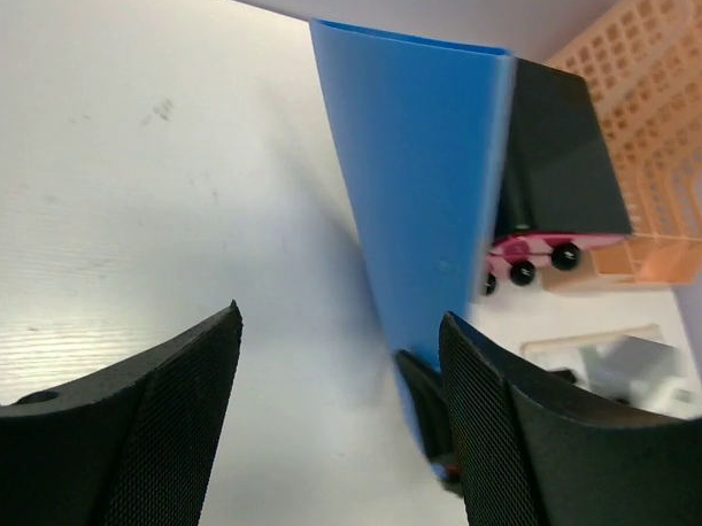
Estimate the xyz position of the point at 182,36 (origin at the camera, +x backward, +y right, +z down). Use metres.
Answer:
(-0.501, -0.189, -0.254)

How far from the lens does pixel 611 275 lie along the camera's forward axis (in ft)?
1.922

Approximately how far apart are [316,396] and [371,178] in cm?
24.7

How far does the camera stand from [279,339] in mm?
450

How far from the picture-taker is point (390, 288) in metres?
0.323

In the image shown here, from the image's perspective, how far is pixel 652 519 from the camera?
1.82 inches

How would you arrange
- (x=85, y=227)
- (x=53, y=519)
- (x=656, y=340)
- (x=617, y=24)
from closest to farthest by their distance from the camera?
(x=53, y=519) → (x=85, y=227) → (x=617, y=24) → (x=656, y=340)

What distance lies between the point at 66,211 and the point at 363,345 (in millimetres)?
312

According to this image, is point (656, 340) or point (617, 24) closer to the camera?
point (617, 24)

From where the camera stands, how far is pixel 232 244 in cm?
45.7

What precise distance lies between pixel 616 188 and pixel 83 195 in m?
0.532

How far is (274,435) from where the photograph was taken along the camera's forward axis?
0.419 metres

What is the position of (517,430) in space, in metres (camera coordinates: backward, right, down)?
(-0.075, 0.028, 0.028)

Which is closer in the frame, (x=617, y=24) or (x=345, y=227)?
(x=345, y=227)

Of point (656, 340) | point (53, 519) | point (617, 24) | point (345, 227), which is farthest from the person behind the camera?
point (656, 340)

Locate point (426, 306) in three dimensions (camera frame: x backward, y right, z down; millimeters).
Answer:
(-291, 49, 28)

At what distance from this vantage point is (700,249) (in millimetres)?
731

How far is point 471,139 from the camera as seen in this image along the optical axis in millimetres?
218

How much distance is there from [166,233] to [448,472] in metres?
0.323

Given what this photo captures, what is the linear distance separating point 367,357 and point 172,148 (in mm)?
297

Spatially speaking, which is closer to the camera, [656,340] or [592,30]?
[592,30]

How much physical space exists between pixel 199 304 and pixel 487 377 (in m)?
0.374

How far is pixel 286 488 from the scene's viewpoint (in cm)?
41.0
